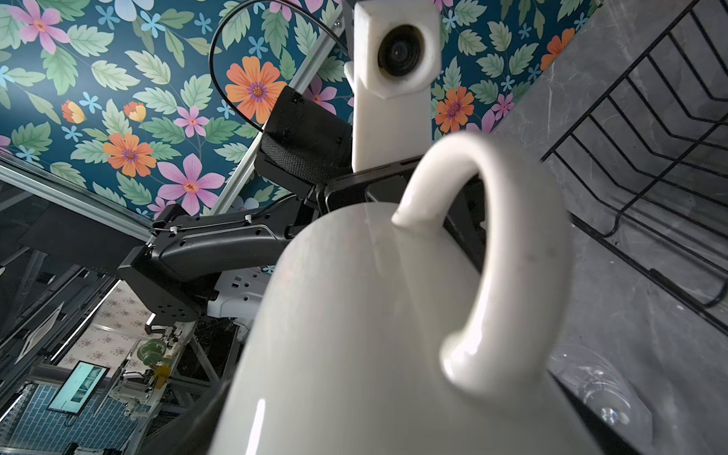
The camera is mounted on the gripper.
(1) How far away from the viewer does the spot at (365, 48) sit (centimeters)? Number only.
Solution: 11.8
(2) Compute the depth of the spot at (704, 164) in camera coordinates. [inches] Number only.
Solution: 10.8
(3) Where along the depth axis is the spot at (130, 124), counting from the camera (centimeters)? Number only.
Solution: 58.8
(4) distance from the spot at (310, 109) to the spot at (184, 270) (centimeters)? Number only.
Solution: 25.3
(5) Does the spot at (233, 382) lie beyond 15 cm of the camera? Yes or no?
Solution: no
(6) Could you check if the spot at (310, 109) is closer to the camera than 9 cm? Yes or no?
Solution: no
